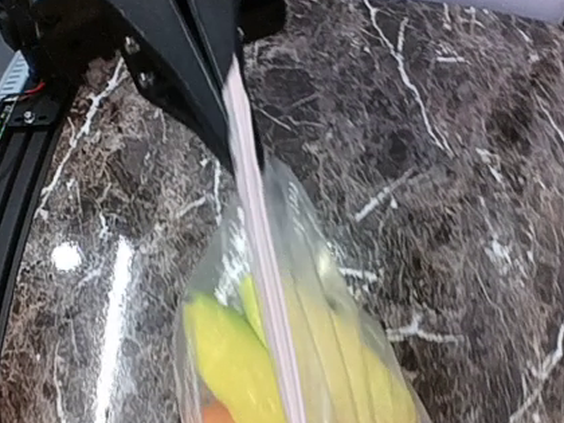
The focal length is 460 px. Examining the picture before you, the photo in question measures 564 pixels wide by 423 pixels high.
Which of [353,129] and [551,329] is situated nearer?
[551,329]

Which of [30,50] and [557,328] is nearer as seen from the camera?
[557,328]

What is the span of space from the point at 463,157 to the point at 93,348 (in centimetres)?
40.4

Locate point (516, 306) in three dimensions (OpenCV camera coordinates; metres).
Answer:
(0.213, 0.085, 0.374)

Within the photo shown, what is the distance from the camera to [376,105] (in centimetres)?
49.0

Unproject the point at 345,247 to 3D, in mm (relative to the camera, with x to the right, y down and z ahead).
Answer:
(57, 32, 405)

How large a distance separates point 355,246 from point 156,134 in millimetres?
236

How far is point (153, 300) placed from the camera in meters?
0.38

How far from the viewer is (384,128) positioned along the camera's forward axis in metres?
0.47

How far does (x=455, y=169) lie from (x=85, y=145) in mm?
391

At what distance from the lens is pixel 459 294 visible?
0.38 metres

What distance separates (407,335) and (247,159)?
0.948ft

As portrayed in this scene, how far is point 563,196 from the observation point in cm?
43.4

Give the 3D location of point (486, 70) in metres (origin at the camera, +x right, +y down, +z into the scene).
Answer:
(0.256, -0.182, 0.525)

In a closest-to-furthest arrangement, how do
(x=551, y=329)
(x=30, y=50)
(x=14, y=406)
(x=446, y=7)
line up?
(x=14, y=406)
(x=551, y=329)
(x=30, y=50)
(x=446, y=7)

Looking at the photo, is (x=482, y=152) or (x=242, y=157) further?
(x=482, y=152)

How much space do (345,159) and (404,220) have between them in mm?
86

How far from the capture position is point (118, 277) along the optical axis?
0.39 m

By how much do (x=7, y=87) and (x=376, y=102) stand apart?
463 millimetres

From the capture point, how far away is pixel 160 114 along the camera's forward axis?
483 millimetres

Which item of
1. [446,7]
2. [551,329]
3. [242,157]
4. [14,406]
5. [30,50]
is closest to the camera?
[242,157]

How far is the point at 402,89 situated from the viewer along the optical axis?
0.50 meters

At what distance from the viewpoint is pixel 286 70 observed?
51.6cm
